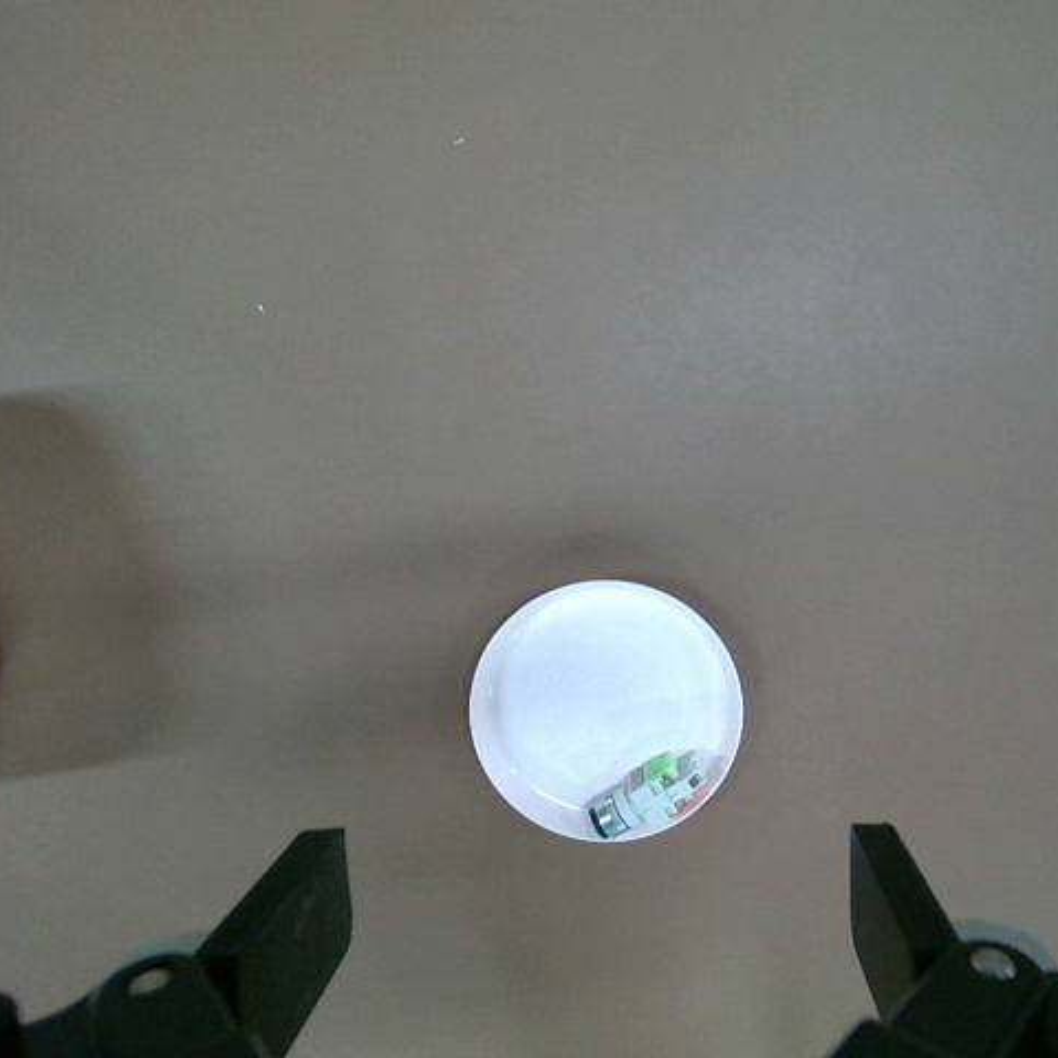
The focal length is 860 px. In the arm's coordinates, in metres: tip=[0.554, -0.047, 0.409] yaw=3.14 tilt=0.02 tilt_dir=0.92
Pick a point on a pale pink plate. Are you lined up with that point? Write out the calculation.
Pale pink plate: pixel (587, 684)
Going straight down, the gripper lands at: (640, 541)
Error right in the picture: about -0.037 m
Error up in the picture: about -0.098 m
Picture right, in the arm's axes = (cos(yaw), sin(yaw)) = (cos(3.14), sin(3.14)) = (-1.000, 0.002)
Picture up, in the arm's axes = (-sin(yaw), cos(yaw)) = (-0.002, -1.000)
Move = error right * picture right + error up * picture up = -0.037 * (-1.000, 0.002) + (-0.098) * (-0.002, -1.000) = (0.037, 0.098) m
Goal = tip + move = (0.554, -0.047) + (0.037, 0.098) = (0.591, 0.051) m
Distance to move = sqrt(0.037^2 + 0.098^2) = 0.105 m
Lined up (within 0.02 m)? 0.105 >= 0.02, so no
